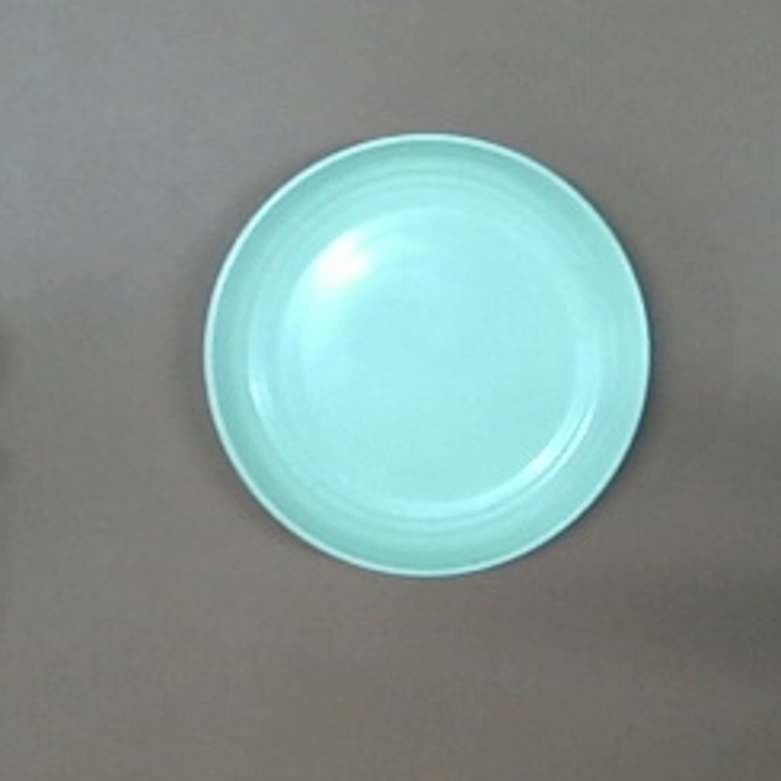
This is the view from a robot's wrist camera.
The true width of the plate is 20 cm.
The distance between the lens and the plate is 57 cm.
